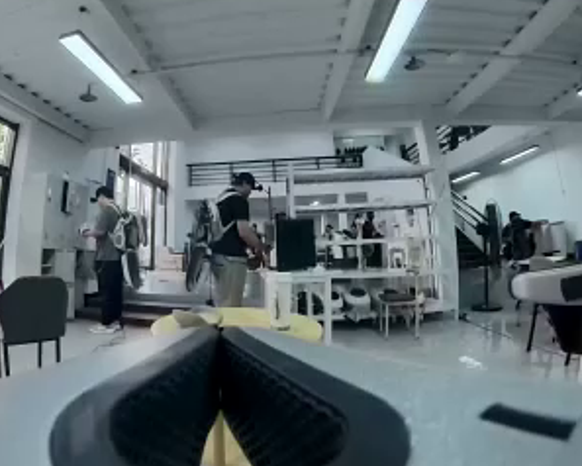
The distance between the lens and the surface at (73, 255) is 2.89m.
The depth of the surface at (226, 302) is 2.54m.
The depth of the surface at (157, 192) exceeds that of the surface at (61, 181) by 1.64m.
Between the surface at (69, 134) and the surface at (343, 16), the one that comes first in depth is the surface at (343, 16).
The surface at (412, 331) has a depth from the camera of 3.14m.
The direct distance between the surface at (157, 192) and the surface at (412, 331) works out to 4.06m.
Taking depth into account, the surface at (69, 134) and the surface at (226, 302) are 3.36m apart.
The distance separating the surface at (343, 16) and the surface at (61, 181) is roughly 3.56m.
